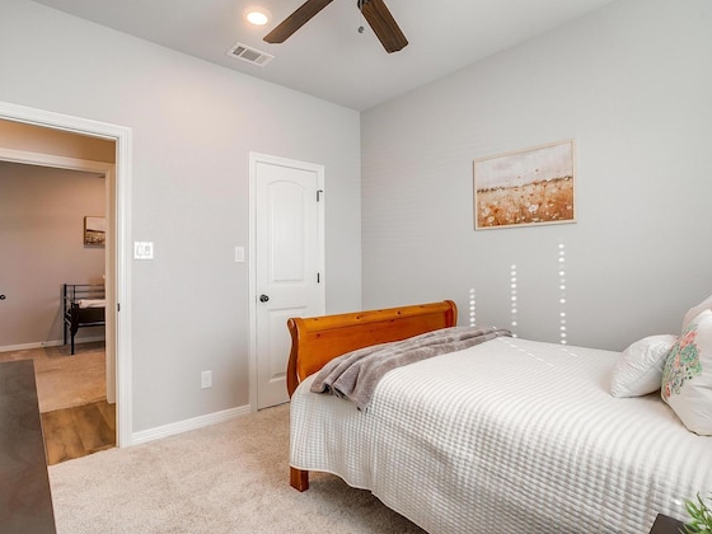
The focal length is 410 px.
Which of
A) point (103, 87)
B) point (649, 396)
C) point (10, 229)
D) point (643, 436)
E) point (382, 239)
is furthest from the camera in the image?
point (10, 229)

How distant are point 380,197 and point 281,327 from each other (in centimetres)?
148

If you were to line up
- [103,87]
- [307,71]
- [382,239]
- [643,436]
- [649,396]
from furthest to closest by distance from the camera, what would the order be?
1. [382,239]
2. [307,71]
3. [103,87]
4. [649,396]
5. [643,436]

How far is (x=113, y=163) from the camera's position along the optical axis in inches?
140

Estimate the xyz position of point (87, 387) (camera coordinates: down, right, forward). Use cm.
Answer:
(116, -260, 409)

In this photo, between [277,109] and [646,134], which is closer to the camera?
[646,134]

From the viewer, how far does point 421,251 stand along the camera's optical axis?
3460 mm

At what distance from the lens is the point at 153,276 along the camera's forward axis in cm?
284

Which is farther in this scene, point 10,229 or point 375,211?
point 10,229

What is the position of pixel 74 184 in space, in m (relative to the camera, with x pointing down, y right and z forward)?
(-1.22, -4.16, 6.27)

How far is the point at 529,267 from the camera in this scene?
273cm

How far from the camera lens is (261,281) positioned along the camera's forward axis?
3.35 meters

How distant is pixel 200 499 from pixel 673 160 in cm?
301

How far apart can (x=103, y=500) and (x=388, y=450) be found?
1497mm

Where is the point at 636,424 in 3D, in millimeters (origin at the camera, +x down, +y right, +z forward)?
(481, 859, 1217)

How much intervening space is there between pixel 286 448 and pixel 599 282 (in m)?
2.18

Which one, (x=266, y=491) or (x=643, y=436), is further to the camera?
(x=266, y=491)

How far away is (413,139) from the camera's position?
11.6 feet

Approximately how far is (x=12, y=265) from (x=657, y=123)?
7323 mm

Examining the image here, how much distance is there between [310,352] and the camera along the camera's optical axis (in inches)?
83.0

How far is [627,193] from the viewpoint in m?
2.29

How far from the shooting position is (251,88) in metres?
3.30

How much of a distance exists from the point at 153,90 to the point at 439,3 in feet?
6.38
